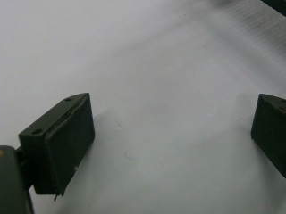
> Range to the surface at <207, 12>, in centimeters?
It's about 18.2 cm away.
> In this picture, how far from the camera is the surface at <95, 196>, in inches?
Roughly 4.8 in.
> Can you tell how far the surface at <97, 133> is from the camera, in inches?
I'd estimate 5.4 in.
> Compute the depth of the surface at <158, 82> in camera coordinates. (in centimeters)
Maybe 15.2 cm.
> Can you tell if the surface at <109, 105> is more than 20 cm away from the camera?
No
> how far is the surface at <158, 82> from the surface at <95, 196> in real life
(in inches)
That's roughly 3.5 in.
